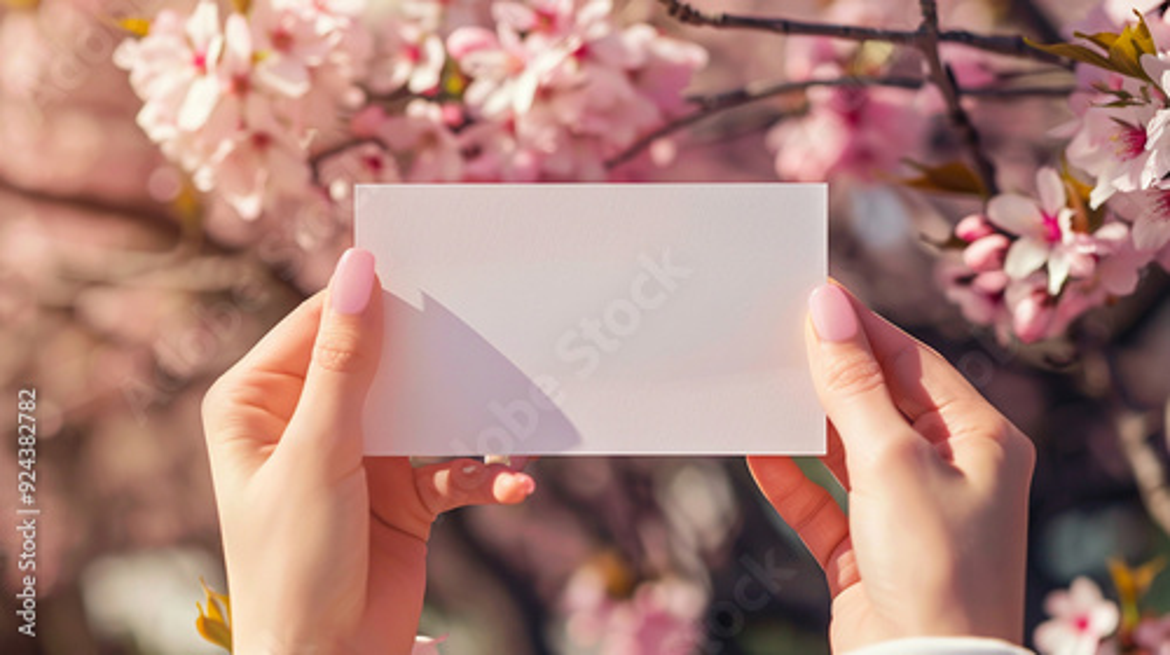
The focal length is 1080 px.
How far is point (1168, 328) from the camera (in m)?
0.468
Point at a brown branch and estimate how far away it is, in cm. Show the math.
Pixel: (799, 87)
Edges: (607, 162), (1070, 87)
Size in pixels = √((1070 - 607)² + (162 - 87)²) = 469 px
Real size ≈ 19.0 cm
Distance from the camera = focal length · real size / size in pixels = 1080 · 19.0 / 469 = 43.8 cm
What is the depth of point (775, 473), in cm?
38.1
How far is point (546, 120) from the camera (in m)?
0.417
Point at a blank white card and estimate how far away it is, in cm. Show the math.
Pixel: (595, 316)
Edges: (389, 316), (801, 316)
Size in pixels = 801 - 389 = 412 px
Real size ≈ 12.3 cm
Distance from the camera = focal length · real size / size in pixels = 1080 · 12.3 / 412 = 32.2 cm
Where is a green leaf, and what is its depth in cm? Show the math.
Pixel: (946, 178)
Edges: (902, 181), (986, 188)
Size in pixels = √((986 - 902)² + (188 - 181)²) = 84 px
Real size ≈ 3.3 cm
Distance from the camera = focal length · real size / size in pixels = 1080 · 3.3 / 84 = 42.4 cm
